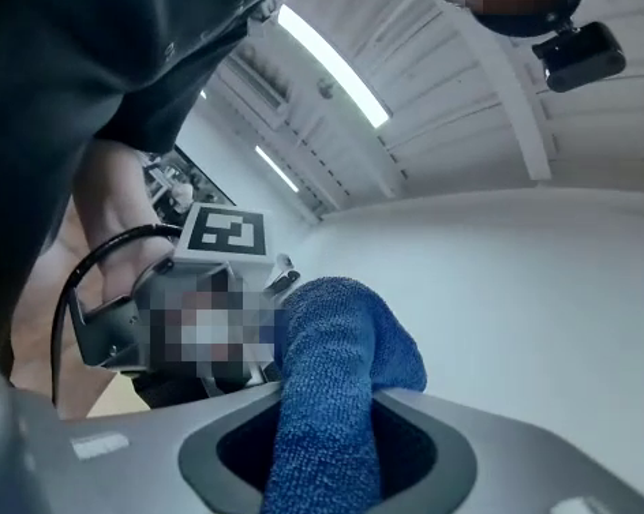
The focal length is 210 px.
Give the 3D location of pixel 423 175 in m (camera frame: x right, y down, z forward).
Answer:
(1.169, -0.985, 2.209)

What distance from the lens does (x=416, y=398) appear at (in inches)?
2.72

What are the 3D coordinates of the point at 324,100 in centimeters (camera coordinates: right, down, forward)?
(0.5, -178.5, 209.1)

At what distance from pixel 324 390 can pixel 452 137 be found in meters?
2.204

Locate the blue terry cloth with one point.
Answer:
(329, 376)

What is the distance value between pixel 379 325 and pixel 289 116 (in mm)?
3918

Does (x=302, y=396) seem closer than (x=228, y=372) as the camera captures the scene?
Yes

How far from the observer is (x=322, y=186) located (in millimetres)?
3851

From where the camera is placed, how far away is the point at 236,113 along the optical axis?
11.802 feet

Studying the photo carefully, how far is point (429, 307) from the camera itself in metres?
1.102

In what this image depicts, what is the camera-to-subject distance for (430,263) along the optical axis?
53.35 inches

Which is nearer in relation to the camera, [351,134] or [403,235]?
[403,235]

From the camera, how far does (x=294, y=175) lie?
4303mm

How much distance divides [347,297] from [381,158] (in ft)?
8.949

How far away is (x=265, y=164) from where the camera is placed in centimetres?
407.3

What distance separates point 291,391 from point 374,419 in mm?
38

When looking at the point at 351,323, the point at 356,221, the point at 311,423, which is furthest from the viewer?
the point at 356,221

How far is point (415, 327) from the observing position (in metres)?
1.067
